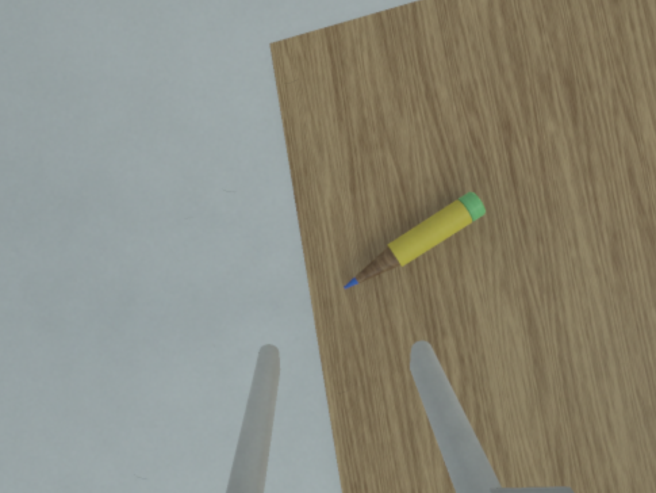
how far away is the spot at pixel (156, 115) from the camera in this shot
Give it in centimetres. about 31.5 cm
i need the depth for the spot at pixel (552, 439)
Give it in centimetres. about 24.8 cm
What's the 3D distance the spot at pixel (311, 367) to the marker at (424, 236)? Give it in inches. about 4.6 in
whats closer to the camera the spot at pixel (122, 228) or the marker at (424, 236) the marker at (424, 236)
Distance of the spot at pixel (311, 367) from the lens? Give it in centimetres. about 27.9 cm
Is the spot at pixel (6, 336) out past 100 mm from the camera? yes
